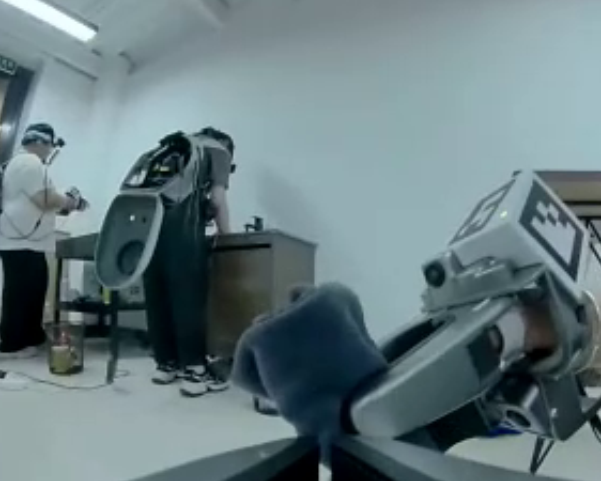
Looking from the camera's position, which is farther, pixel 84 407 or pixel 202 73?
pixel 202 73

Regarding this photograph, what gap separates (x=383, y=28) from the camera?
6.603ft

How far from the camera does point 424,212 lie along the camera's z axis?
1.707m

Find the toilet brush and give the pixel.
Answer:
(313, 355)

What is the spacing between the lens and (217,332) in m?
1.569

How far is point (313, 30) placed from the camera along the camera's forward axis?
2.253m

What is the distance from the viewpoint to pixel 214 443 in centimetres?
84.7

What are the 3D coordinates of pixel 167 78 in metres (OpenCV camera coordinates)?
(-1.263, -1.575, 2.884)

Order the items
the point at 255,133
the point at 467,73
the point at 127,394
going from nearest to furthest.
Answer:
1. the point at 127,394
2. the point at 467,73
3. the point at 255,133

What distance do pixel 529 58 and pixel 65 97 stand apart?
4043 millimetres

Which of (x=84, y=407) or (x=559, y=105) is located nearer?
(x=84, y=407)

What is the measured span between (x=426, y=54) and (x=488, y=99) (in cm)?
50.2

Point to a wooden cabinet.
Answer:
[262,285]

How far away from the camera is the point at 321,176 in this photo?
6.606ft

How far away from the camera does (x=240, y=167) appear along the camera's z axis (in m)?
2.297

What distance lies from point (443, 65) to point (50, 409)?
8.662 ft

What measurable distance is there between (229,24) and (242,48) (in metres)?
0.406

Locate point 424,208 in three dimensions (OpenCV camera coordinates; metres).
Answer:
(0.679, -0.187, 1.711)

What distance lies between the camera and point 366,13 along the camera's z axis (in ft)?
6.856
